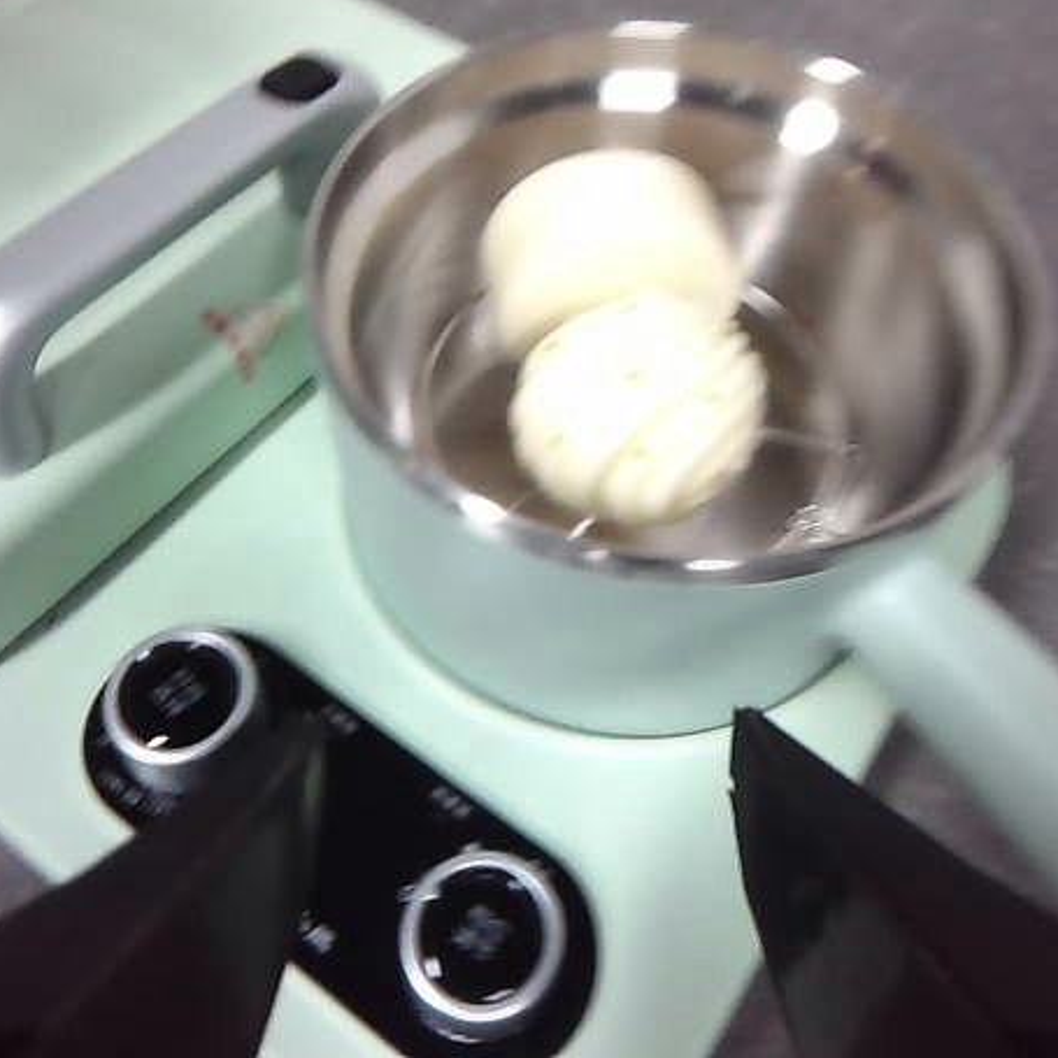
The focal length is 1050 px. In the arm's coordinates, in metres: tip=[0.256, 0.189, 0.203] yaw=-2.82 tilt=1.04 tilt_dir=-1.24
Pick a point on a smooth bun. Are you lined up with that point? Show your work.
Smooth bun: at (601, 231)
Spot straight below the gripper: (531, 986)
Error right in the image ≈ 0.015 m
Error up in the image ≈ 0.150 m
Image right, in the arm's axes = (cos(yaw), sin(yaw)) = (cos(-2.82), sin(-2.82)) = (-0.949, -0.316)
Image up, in the arm's axes = (-sin(yaw), cos(yaw)) = (0.316, -0.949)
Move = error right · image right + error up · image up = 0.015 · (-0.949, -0.316) + 0.150 · (0.316, -0.949) = (0.033, -0.147) m
Goal = tip + move = (0.256, 0.189) + (0.033, -0.147) = (0.289, 0.042) m
Distance to move = √(0.033² + (-0.147)²) = 0.151 m
Lined up (within 0.02 m)? 0.151 ≥ 0.02, so no
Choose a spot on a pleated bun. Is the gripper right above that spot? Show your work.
Pleated bun: at (640, 403)
Spot straight below the gripper: (531, 986)
Error right in the image ≈ 0.022 m
Error up in the image ≈ 0.101 m
Image right, in the arm's axes = (cos(yaw), sin(yaw)) = (cos(-2.82), sin(-2.82)) = (-0.949, -0.316)
Image up, in the arm's axes = (-sin(yaw), cos(yaw)) = (0.316, -0.949)
Move = error right · image right + error up · image up = 0.022 · (-0.949, -0.316) + 0.101 · (0.316, -0.949) = (0.011, -0.103) m
Goal = tip + move = (0.256, 0.189) + (0.011, -0.103) = (0.267, 0.086) m
Distance to move = √(0.011² + (-0.103)²) = 0.104 m
Lined up (within 0.02 m)? 0.104 ≥ 0.02, so no
